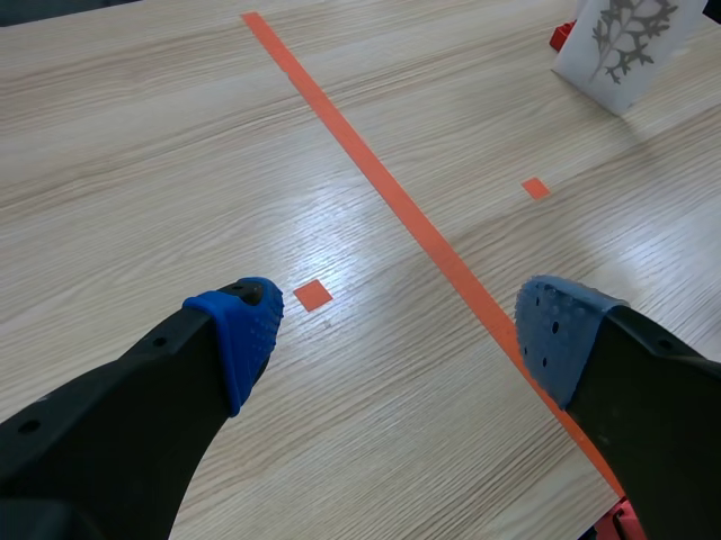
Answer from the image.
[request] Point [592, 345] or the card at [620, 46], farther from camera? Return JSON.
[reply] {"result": "card at [620, 46]"}
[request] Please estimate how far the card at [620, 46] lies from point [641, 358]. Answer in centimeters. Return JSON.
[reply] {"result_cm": 43.3}
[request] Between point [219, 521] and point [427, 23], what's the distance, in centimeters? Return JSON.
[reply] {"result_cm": 48.8}
